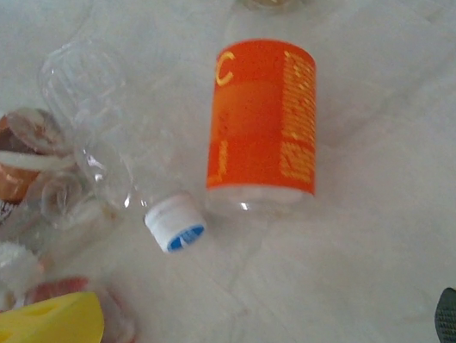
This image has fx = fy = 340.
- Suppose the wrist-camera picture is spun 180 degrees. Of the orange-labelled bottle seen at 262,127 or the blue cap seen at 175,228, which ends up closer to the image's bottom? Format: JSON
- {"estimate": "the orange-labelled bottle"}
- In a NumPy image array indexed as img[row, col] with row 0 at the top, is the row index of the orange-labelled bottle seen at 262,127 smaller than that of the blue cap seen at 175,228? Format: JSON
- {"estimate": "yes"}
